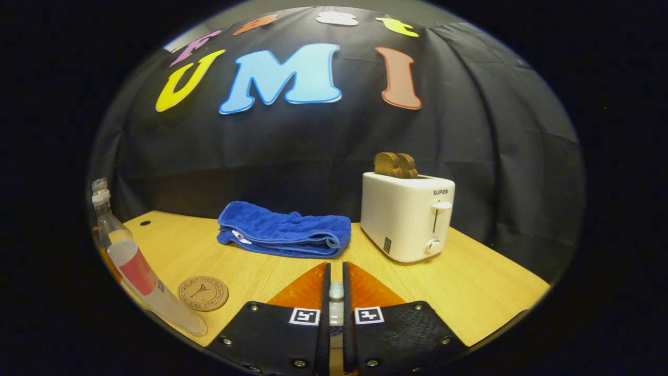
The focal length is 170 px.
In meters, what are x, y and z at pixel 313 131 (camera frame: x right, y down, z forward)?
(-0.054, -0.177, 0.406)

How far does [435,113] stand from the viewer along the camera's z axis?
0.449 metres

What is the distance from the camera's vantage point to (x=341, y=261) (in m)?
0.282

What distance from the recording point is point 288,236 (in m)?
0.323

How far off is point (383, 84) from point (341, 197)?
0.423 metres

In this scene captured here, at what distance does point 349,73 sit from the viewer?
0.379 meters

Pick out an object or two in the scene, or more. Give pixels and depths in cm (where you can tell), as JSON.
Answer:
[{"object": "pale wooden bench", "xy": [469, 292]}, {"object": "round cork coaster", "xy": [203, 293]}, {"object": "folded blue towel", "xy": [284, 232], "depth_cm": 34.3}, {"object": "white toaster", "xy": [407, 216], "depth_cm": 24.2}]

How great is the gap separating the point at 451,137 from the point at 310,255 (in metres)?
0.583

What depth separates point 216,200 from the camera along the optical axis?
1.350ft

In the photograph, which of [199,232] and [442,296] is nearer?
[442,296]

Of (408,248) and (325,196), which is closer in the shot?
(408,248)

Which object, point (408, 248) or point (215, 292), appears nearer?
point (215, 292)

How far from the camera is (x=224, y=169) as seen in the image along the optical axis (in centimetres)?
39.1

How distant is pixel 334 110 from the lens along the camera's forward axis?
1.302 ft

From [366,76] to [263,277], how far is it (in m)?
0.619

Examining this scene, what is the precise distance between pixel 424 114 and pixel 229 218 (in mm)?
686

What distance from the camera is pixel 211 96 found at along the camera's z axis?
12.87 inches

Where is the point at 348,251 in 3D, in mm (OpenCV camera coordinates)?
(29, 139, 323)
